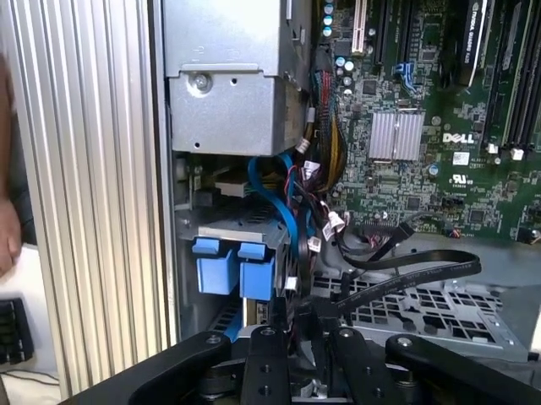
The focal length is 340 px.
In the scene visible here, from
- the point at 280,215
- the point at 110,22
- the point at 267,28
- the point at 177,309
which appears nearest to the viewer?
the point at 267,28

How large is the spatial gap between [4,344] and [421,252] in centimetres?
74.6

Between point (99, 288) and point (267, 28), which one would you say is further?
point (99, 288)

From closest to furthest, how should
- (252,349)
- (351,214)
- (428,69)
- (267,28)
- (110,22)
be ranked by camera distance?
(252,349), (267,28), (428,69), (351,214), (110,22)

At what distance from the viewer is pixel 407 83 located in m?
0.287

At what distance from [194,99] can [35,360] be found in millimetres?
729

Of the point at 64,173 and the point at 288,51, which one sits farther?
the point at 64,173

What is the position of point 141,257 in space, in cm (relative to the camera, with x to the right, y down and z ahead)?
(-16.6, 6.6, 42.6)

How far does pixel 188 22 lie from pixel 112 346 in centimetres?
45.6

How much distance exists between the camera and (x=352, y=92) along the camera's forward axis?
30.6 cm

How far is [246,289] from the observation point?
225 millimetres

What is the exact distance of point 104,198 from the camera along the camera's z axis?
1.356ft

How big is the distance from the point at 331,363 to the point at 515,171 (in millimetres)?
290

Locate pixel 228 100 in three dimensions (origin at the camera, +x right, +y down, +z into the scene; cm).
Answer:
(-2.4, -6.0, 18.8)

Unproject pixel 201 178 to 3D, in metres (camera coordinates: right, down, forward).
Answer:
(-0.050, -0.020, 0.238)

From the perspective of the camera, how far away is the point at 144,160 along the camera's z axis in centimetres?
39.2

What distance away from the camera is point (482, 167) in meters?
0.300

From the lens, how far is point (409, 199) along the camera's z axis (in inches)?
12.61

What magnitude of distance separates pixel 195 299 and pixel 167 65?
0.174 metres

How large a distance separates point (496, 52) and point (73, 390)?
2.232ft

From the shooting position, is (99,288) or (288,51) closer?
(288,51)

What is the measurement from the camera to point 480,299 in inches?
12.88

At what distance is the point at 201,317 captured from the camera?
28.5 cm
